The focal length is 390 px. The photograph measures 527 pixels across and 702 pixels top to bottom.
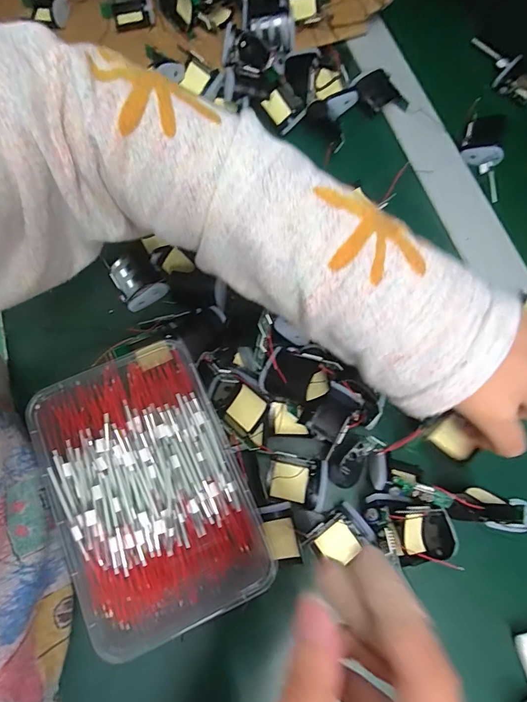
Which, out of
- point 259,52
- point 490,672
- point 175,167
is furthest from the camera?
point 259,52

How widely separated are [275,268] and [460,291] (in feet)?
0.30

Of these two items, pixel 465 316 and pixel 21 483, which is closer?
pixel 465 316

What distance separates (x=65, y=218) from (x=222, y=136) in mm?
106

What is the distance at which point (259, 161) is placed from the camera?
0.606 feet

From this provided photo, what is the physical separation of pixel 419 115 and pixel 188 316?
308 millimetres

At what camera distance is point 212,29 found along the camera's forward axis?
41.7 centimetres

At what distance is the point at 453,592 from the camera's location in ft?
0.96

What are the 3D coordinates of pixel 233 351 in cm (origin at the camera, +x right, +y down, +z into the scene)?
(-2.5, 0.0, 31.6)

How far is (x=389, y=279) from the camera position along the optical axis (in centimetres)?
19.2

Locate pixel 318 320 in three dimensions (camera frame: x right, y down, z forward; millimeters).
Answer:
(29, -16, 216)

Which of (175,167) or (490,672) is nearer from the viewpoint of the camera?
(175,167)

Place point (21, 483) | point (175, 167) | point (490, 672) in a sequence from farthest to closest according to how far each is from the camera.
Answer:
point (490, 672) > point (21, 483) > point (175, 167)

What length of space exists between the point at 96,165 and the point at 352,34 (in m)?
0.39

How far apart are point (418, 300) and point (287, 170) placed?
88 millimetres

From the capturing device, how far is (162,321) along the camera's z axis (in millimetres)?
317

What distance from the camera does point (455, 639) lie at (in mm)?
283

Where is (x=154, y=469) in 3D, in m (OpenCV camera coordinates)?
(-0.070, 0.076, 0.246)

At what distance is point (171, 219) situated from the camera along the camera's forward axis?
7.88 inches

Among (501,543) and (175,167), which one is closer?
(175,167)

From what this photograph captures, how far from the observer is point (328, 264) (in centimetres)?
19.4

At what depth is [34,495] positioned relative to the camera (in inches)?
9.78

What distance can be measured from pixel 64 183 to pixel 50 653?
0.27 metres
